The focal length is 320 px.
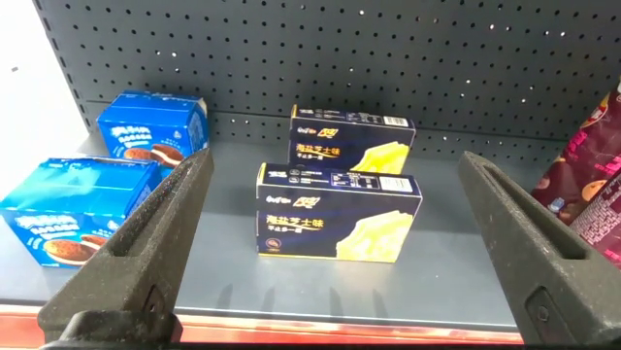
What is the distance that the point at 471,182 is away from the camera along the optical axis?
0.386 ft

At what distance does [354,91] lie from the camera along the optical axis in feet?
1.68

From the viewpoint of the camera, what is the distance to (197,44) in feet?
1.55

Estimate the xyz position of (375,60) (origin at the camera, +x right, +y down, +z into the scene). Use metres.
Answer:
(0.098, -0.181, 0.483)

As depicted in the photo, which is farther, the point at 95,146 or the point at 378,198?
the point at 95,146

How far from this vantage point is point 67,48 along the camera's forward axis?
453mm

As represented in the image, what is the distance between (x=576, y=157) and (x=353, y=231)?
322mm

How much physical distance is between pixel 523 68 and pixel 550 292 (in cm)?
53.3

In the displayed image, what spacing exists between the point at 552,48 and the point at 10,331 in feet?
2.44

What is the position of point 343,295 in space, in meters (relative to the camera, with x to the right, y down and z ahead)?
(0.033, 0.120, 0.329)

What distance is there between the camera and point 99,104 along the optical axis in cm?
50.7

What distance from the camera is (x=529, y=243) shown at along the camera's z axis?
84 millimetres

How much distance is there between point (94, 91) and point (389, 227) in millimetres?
492

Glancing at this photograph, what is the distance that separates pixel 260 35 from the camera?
463mm

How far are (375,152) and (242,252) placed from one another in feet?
0.69

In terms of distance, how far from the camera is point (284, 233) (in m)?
0.33

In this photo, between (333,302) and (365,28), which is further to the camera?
(365,28)

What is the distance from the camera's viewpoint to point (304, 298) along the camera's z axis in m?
0.32

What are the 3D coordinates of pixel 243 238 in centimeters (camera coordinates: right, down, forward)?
(-8.0, 6.9, 37.1)

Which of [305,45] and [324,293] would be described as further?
[305,45]

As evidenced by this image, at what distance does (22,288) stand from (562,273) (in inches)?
16.20
